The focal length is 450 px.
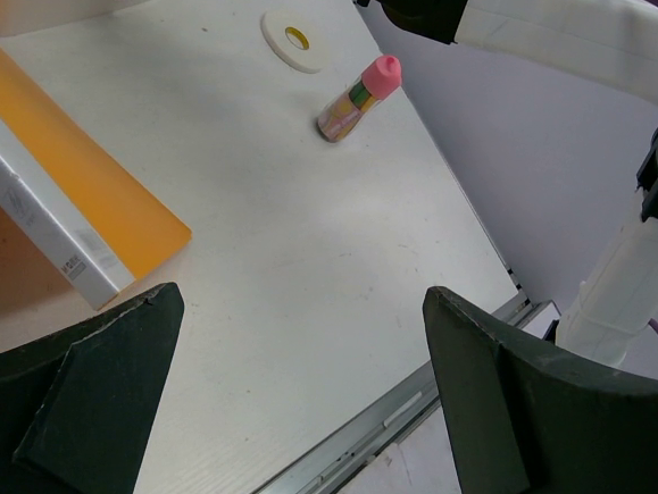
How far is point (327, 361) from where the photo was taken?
0.446 metres

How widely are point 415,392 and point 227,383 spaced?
0.764 feet

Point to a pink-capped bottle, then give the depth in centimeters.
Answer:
[358, 100], 54.5 centimeters

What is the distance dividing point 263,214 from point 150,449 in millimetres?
248

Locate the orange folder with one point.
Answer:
[63,172]

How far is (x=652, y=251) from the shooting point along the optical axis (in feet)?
1.197

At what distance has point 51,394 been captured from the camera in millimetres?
80

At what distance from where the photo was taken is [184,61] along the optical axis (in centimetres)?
49.8

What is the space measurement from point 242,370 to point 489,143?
2.038ft

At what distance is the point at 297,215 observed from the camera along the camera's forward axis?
505 millimetres

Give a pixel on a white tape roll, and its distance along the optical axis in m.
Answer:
(293, 40), 0.648 m

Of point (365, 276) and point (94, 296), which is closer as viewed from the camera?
point (94, 296)

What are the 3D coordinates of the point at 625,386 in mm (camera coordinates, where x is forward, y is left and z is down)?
(65, -43, 20)

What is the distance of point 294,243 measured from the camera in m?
0.486

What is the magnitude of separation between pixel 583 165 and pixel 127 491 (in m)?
0.780

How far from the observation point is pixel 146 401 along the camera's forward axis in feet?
0.400

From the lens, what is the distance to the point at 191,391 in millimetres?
350

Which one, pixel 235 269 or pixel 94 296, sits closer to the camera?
pixel 94 296

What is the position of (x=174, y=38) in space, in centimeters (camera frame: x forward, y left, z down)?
(50.3, 17.8, -24.0)

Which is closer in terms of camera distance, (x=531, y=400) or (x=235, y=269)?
(x=531, y=400)
